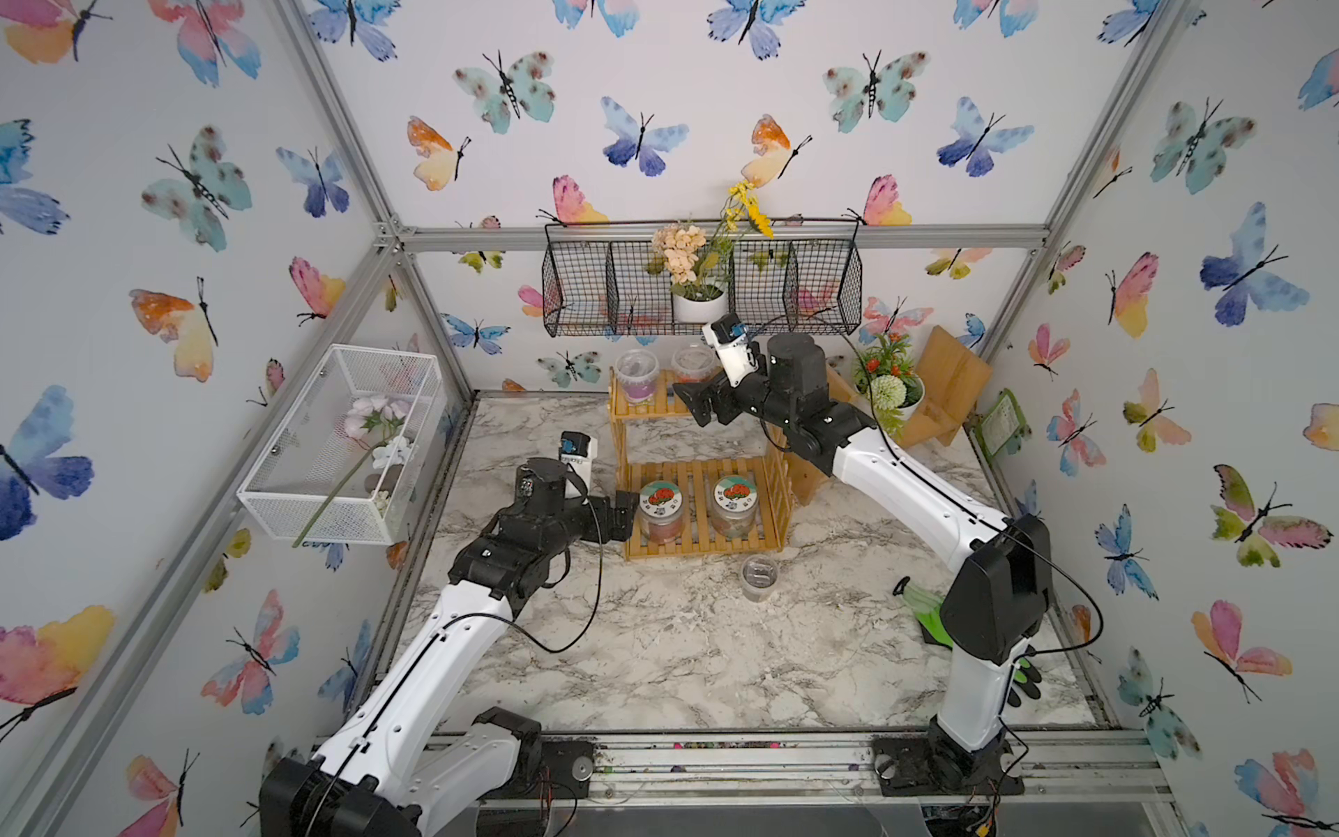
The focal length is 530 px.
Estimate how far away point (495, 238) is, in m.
0.956
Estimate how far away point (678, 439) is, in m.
1.154
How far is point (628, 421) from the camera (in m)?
1.183
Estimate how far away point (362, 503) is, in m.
0.608
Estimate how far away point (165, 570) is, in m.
0.526
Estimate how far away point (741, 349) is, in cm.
69.7
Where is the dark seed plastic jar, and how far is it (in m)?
(759, 573), 0.888 m
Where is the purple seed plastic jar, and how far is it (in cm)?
(637, 370), 79.9 cm
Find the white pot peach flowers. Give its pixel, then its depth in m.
(698, 266), 0.878 m
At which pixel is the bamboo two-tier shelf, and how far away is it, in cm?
(731, 505), 91.8 cm
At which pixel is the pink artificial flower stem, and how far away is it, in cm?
(376, 420), 75.9 cm
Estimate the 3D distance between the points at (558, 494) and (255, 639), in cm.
46.8
